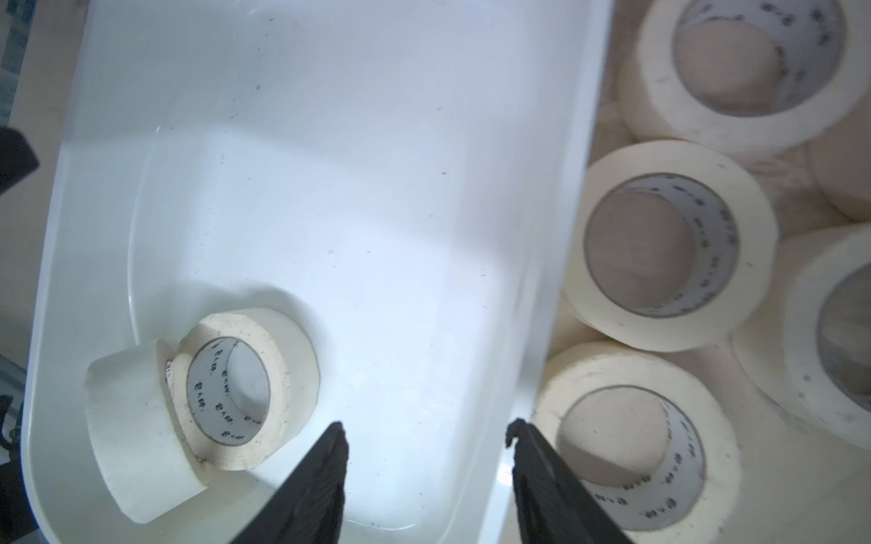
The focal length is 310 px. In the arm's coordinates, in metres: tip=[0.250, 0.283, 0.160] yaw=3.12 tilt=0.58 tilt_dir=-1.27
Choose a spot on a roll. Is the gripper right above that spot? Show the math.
Roll: pixel (676, 171)
Where the gripper would land: (469, 355)
Gap right in the image: about 0.127 m
Gap up in the image: about 0.113 m
Image right, in the arm's axes = (cos(yaw), sin(yaw)) = (cos(3.12), sin(3.12)) = (-1.000, 0.022)
Image up, in the arm's axes = (-sin(yaw), cos(yaw)) = (-0.022, -1.000)
Move = gap right * image right + gap up * image up = 0.127 * (-1.000, 0.022) + 0.113 * (-0.022, -1.000) = (-0.129, -0.110) m
New position = tip + move = (0.250, 0.283) + (-0.129, -0.110) = (0.121, 0.173) m
Length of the move = sqrt((-0.129)^2 + (-0.110)^2) = 0.170 m
Lined up (within 0.02 m)? 0.170 >= 0.02, so no
